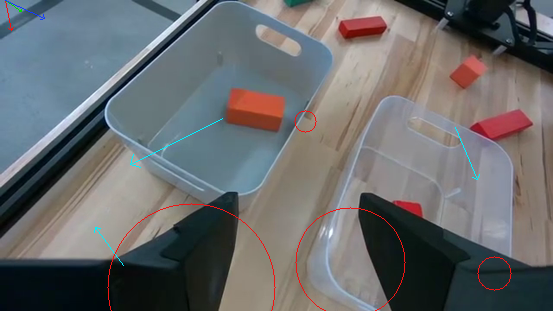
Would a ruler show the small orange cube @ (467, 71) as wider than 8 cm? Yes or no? No.
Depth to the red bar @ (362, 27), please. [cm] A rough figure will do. 43 cm.
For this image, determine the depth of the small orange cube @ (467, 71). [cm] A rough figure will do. 42 cm.
